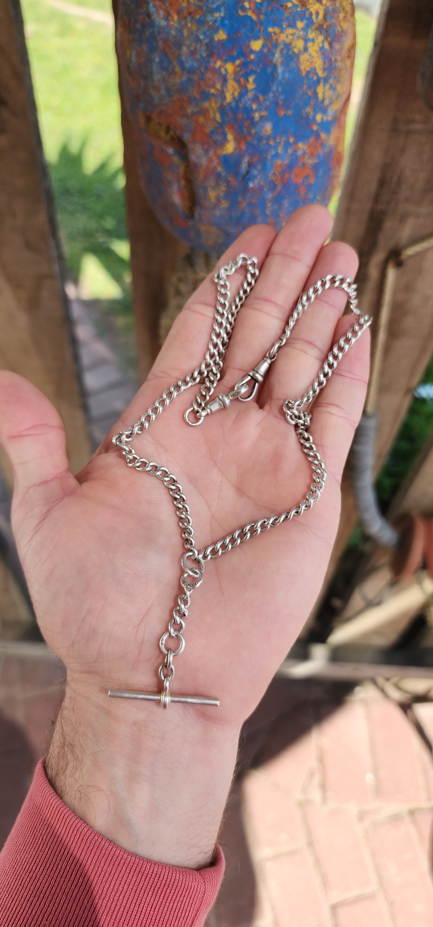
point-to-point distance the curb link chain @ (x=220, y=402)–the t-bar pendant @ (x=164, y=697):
4.4 inches.
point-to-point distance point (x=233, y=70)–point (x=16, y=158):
3.8 inches.
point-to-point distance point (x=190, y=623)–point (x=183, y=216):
5.5 inches.
